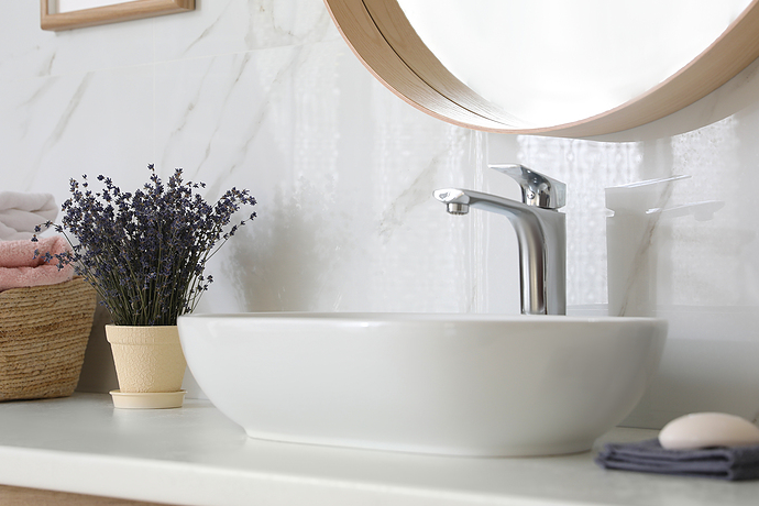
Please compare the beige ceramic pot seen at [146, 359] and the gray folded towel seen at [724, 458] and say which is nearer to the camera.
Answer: gray folded towel
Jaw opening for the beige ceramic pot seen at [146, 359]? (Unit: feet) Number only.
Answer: 0.3
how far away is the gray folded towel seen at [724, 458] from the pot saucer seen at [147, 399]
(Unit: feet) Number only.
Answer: 2.3
